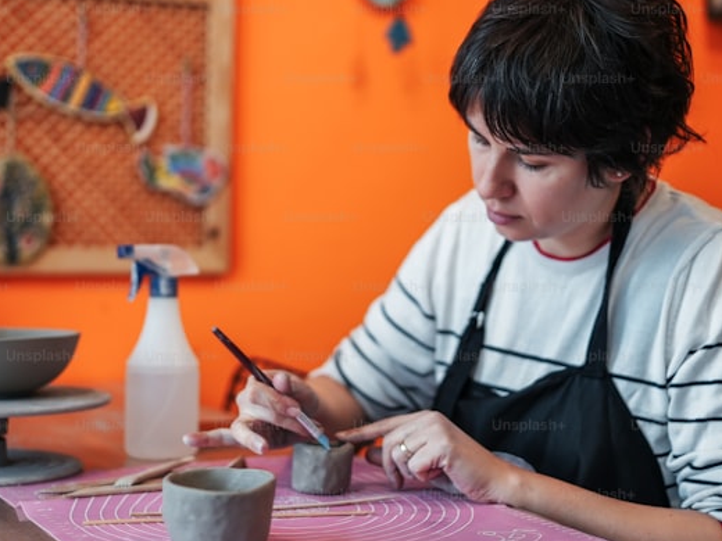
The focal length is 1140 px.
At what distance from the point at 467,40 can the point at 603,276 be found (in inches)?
15.5

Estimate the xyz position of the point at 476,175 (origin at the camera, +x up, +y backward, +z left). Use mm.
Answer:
(132, -1574, -161)

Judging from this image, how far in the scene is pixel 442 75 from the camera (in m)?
2.74

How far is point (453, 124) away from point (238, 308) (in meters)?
0.70

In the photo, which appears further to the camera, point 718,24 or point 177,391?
point 718,24

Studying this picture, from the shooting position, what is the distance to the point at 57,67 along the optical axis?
236 cm

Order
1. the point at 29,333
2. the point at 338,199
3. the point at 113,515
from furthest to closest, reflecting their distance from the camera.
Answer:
the point at 338,199
the point at 29,333
the point at 113,515

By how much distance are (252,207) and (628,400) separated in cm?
121

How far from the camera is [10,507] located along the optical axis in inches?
54.4

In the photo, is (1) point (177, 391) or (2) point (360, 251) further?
(2) point (360, 251)

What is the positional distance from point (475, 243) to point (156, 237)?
0.88 metres

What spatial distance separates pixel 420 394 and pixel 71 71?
1031mm

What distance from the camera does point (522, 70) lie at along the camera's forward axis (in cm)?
146

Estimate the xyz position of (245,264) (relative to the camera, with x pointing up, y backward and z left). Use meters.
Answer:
(0.01, -2.56, 0.26)

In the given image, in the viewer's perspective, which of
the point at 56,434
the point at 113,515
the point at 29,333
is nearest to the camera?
the point at 113,515

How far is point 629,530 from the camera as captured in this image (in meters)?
1.32

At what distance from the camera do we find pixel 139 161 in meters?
2.44

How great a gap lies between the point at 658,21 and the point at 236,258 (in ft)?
4.17

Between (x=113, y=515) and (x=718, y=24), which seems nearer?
(x=113, y=515)

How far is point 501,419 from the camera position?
1.64 m

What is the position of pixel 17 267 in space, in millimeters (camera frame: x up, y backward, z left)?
(8, -2346, 701)

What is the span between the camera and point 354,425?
6.07 ft

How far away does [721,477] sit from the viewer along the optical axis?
1380mm
